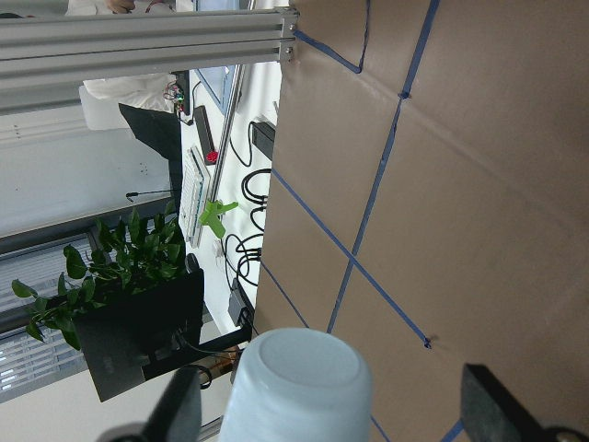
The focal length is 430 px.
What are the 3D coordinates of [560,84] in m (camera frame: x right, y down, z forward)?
(0.199, -0.103, 0.322)

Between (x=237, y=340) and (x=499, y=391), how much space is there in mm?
1181

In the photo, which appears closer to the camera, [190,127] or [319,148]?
[319,148]

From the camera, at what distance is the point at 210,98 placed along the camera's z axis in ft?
3.623

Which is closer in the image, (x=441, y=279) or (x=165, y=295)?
(x=441, y=279)

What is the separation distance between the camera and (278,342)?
0.628 ft

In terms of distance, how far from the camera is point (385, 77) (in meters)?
0.471

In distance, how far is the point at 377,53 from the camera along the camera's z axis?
0.471m

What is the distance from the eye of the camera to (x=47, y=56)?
0.438m

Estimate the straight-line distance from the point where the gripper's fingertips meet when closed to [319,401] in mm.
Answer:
15

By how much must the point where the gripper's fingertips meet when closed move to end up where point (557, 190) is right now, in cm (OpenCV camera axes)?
(19.9, -8.3, 18.4)

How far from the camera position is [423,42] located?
1.367 ft

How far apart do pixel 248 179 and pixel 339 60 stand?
0.380 meters

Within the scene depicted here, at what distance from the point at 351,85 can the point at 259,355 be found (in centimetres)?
41.3

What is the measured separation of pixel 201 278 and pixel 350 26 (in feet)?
2.531

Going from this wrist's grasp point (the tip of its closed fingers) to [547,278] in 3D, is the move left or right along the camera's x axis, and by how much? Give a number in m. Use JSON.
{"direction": "right", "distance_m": 0.207}

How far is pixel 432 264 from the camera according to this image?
487 mm

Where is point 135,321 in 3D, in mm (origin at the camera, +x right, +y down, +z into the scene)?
(-398, 249, 1059)

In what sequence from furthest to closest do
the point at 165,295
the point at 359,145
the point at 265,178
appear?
the point at 165,295 > the point at 265,178 > the point at 359,145

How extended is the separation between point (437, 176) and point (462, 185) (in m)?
0.031

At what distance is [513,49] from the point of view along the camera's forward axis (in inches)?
13.54

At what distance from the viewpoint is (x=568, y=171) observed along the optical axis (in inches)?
13.15

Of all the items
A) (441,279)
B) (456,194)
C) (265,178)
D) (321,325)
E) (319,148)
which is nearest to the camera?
(456,194)

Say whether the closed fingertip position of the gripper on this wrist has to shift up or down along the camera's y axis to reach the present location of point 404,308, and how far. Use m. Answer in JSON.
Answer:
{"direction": "down", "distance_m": 0.054}

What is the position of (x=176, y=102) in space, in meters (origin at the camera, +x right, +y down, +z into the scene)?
(-0.358, -0.353, 1.275)

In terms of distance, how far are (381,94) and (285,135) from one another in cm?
23.2

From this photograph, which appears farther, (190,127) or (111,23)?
(190,127)
